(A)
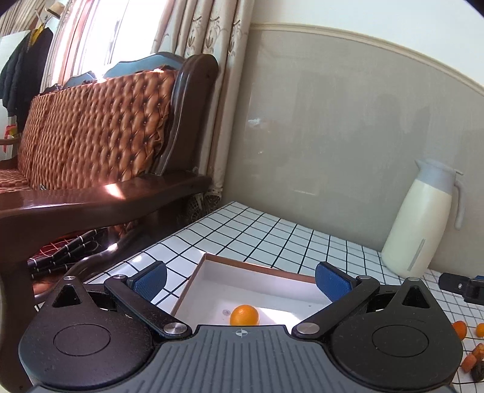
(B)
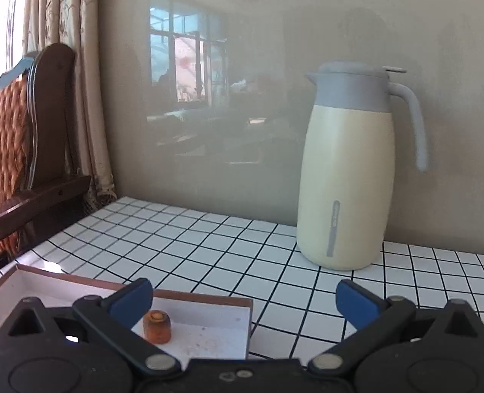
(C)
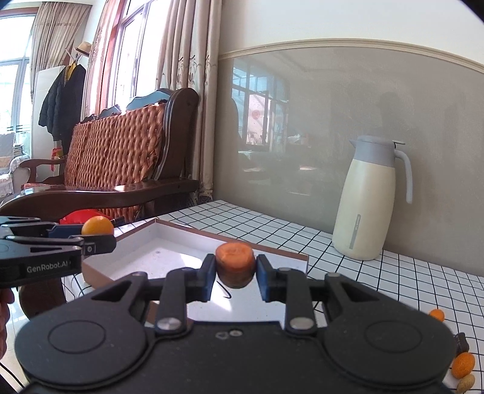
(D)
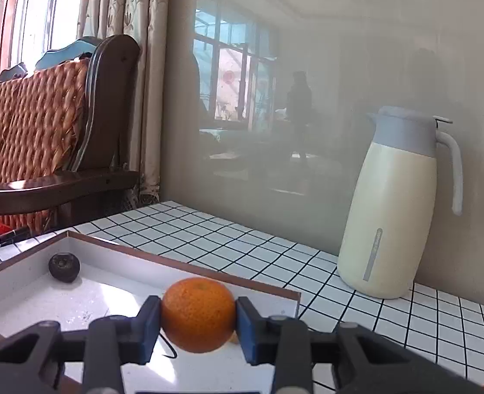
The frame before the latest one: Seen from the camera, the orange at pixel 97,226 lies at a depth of 190 millimeters.
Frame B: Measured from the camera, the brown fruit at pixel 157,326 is 244 millimeters away.
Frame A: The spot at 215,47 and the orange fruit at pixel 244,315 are 645 millimeters apart.
